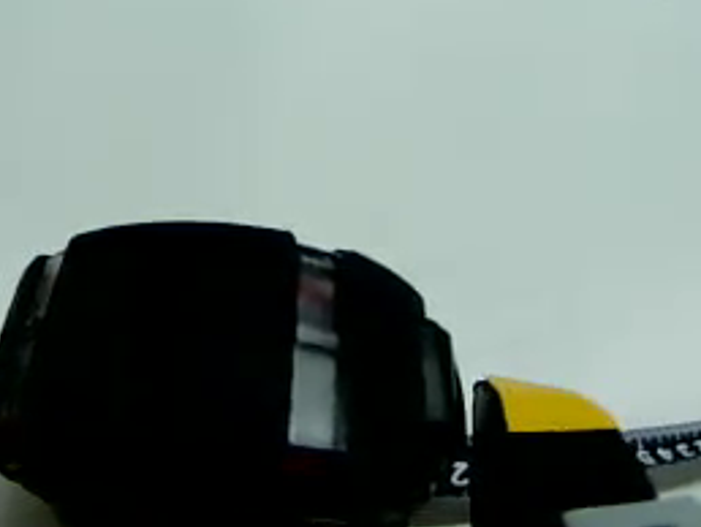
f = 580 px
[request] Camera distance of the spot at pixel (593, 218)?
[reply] Around 0.229 m.
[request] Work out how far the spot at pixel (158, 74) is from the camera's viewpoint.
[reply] Around 0.205 m.
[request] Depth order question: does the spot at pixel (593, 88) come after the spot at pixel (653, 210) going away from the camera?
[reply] Yes.
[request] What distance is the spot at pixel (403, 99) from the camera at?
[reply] Around 0.235 m.
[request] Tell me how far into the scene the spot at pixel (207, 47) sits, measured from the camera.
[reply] Around 0.221 m.
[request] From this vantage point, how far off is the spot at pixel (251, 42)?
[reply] Around 0.230 m.
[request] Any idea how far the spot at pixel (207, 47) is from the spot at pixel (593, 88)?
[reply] Around 0.206 m.
